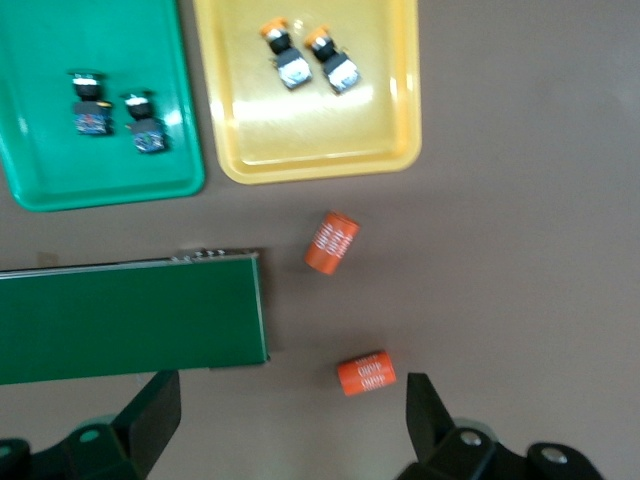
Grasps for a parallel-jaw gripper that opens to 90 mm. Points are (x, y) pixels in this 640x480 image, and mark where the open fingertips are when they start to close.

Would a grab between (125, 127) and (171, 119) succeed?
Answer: Yes

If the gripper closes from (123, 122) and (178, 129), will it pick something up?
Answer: Yes

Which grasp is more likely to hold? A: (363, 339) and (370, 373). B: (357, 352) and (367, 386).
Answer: B

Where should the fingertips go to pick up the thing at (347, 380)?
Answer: [[361, 344], [383, 387]]

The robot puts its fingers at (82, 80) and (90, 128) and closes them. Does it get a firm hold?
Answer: No

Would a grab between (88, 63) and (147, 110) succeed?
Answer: No

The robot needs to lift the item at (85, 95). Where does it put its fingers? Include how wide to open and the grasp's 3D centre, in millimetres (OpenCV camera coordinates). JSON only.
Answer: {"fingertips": [[69, 105], [124, 107]], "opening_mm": 70, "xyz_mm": [-293, -176, 498]}

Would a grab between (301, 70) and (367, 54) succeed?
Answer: No

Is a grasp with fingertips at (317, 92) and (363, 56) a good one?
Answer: Yes

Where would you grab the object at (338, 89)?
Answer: [[319, 75], [352, 56]]

